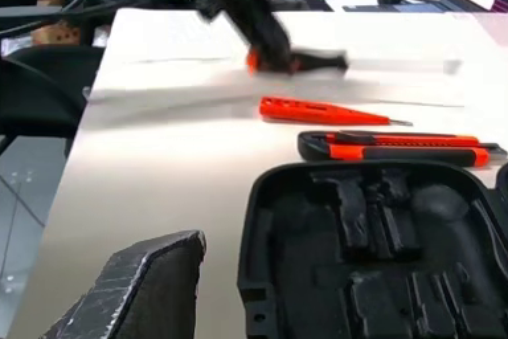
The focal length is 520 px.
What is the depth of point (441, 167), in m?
0.331
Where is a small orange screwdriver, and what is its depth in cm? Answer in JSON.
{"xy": [279, 109], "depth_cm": 41.6}
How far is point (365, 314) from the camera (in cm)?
24.7
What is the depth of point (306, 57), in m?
0.492
